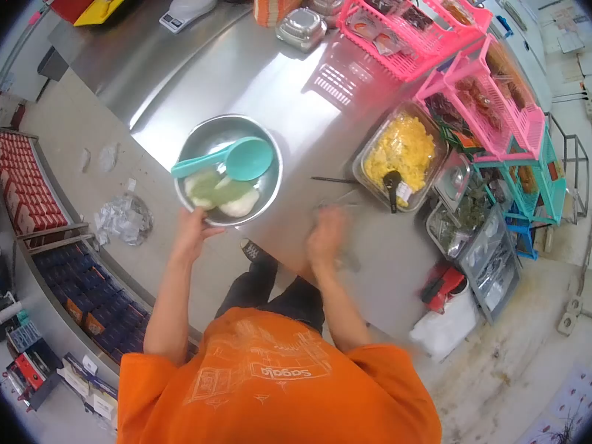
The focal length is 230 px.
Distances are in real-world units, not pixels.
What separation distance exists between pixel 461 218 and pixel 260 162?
63.7 cm

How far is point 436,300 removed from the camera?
61.5 cm

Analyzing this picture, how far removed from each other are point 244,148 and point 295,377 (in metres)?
0.39

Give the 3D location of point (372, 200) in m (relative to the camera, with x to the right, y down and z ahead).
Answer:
(0.212, -0.059, 0.607)

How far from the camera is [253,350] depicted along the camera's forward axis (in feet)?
1.00

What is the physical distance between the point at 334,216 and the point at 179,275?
1.202 ft

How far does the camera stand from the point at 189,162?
391 millimetres

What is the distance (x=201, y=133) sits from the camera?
40.5 cm

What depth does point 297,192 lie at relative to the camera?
4.959 ft

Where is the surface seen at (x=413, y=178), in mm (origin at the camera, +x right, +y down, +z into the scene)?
(319, -117, 548)

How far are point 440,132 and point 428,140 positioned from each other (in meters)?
0.05

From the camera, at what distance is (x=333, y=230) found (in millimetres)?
537

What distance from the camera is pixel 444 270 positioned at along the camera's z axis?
65.1 cm

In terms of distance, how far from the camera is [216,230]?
0.42 meters

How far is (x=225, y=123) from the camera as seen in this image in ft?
1.41

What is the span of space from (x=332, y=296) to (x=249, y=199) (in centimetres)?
27.0

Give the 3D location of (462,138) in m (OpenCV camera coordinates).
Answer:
(0.487, -0.245, 0.499)

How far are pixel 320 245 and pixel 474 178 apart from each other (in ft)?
1.82
